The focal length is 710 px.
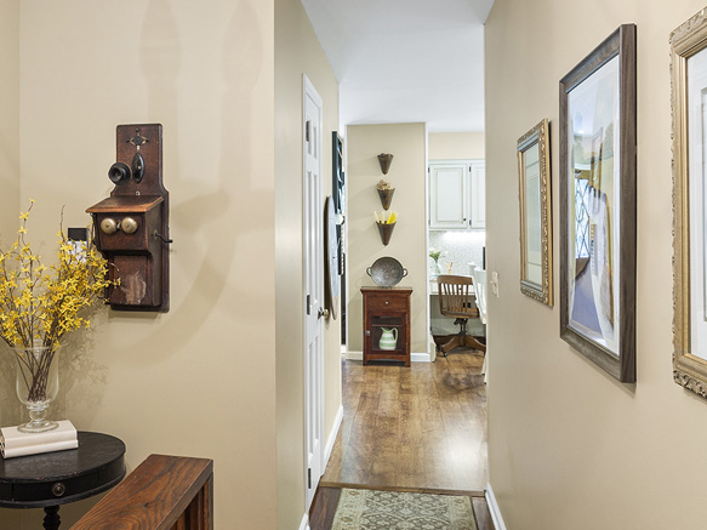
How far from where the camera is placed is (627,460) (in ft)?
5.11

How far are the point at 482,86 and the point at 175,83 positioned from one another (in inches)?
142

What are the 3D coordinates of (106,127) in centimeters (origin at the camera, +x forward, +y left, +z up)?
(264, 96, 53)

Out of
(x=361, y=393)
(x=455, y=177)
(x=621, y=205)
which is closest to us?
(x=621, y=205)

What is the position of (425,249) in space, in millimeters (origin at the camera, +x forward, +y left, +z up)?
(7735, -727, 177)

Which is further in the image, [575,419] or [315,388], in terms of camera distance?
[315,388]

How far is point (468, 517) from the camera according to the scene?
372cm

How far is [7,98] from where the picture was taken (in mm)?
2578

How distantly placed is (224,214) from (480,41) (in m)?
2.27

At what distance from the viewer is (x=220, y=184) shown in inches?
103

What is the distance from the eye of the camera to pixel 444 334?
8414mm

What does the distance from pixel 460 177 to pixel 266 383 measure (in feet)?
20.4

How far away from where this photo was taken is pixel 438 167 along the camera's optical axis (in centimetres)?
847

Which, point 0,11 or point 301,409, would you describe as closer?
point 0,11

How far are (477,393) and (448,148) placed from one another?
3299 millimetres

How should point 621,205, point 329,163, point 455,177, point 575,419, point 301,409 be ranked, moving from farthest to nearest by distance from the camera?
point 455,177
point 329,163
point 301,409
point 575,419
point 621,205

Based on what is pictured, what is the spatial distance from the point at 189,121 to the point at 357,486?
237 cm

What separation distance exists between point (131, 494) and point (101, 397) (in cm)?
136

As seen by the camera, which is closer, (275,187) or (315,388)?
(275,187)

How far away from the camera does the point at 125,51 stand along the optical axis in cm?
263

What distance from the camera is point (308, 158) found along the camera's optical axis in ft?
11.5

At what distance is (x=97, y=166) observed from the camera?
8.70 ft

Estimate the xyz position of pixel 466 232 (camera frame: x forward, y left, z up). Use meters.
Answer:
(8.79, -1.31, 0.41)
